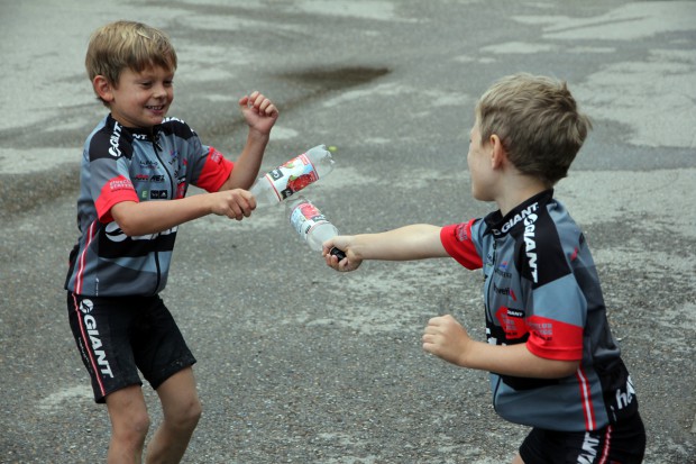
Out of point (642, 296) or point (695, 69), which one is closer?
point (642, 296)

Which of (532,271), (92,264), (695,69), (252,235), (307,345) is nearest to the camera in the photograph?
(532,271)

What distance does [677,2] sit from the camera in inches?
1170

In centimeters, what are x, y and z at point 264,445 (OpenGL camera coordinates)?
(-34, -87, -851)

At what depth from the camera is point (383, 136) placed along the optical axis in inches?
684

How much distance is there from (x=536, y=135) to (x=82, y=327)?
210 centimetres

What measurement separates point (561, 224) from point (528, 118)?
313 millimetres

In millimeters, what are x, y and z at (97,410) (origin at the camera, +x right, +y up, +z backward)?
(-1103, -785, -9131)

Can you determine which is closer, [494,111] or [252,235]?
[494,111]

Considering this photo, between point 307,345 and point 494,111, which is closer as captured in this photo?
point 494,111

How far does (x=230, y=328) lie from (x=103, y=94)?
3.71 metres

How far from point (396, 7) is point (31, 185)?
13.9m

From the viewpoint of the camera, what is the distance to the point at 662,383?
9.49 m

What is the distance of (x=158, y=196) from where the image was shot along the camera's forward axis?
7099mm

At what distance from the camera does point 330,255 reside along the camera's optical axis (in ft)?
22.9

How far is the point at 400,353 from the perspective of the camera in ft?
33.2

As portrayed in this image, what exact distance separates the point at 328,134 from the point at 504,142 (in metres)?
11.7

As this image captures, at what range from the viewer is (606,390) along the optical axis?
5.68 m

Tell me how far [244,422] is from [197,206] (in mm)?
2452

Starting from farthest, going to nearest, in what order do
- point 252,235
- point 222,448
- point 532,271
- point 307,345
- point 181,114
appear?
point 181,114
point 252,235
point 307,345
point 222,448
point 532,271

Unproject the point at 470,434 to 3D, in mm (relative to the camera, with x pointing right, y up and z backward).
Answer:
(515, -847, -8701)

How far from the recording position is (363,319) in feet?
35.7

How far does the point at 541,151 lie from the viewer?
224 inches
